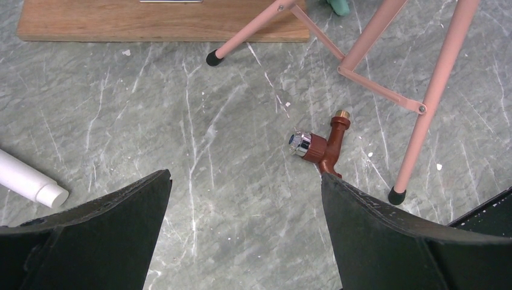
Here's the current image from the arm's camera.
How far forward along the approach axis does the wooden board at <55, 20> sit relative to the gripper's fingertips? 12.2 inches
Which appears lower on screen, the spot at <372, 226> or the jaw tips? the spot at <372, 226>
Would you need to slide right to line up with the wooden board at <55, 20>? no
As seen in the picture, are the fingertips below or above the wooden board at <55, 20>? below
